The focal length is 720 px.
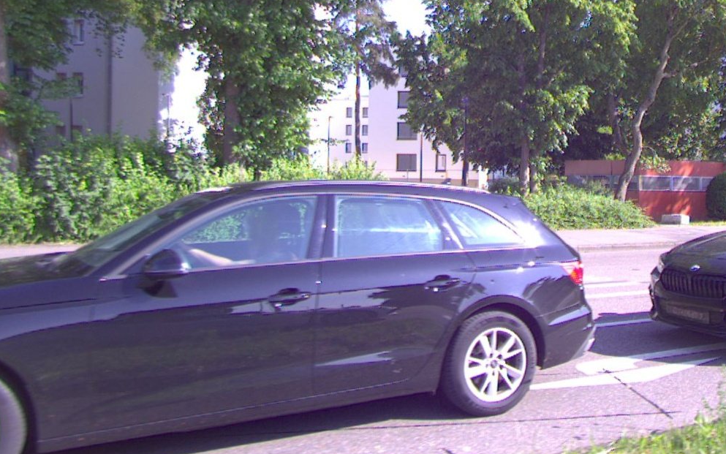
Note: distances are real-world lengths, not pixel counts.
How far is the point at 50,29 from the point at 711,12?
1739 cm

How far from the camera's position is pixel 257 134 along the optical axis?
61.1 feet

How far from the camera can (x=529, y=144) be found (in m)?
20.7

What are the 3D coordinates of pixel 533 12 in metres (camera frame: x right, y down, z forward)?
(4.89, -5.99, 20.03)

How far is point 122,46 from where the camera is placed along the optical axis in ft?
128

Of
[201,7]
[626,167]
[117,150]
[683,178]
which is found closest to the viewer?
[201,7]

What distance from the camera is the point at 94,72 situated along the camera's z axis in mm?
39792

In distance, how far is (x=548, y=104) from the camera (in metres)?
19.6

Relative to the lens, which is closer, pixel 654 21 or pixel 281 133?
pixel 281 133

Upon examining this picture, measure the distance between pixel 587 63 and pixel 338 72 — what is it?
7.09m

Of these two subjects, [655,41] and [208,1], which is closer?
[208,1]

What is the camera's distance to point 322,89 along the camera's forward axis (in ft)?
61.1

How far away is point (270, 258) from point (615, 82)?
2115 cm

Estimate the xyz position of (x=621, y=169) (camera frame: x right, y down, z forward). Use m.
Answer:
(8.27, -1.74, 22.05)

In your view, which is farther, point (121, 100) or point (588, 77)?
point (121, 100)

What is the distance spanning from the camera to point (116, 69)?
39.2m

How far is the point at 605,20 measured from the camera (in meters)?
18.0

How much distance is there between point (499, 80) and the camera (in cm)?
2042

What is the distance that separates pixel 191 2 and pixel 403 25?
30154 mm

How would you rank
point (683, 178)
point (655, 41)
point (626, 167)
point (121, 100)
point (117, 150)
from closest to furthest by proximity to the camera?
point (117, 150)
point (626, 167)
point (655, 41)
point (683, 178)
point (121, 100)

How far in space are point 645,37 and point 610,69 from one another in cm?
255

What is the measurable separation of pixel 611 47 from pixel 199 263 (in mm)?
18334

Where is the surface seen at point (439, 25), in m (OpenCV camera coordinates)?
(4.97, -12.57, 45.95)
